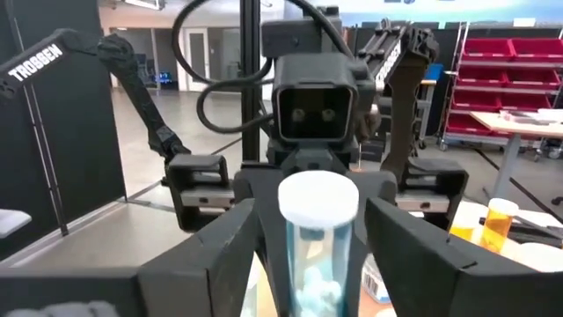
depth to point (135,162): 326.7 centimeters
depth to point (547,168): 337.8 centimeters
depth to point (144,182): 278.9 centimeters
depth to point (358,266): 11.5 centimeters
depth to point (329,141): 18.0 centimeters
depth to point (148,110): 68.1 centimeters
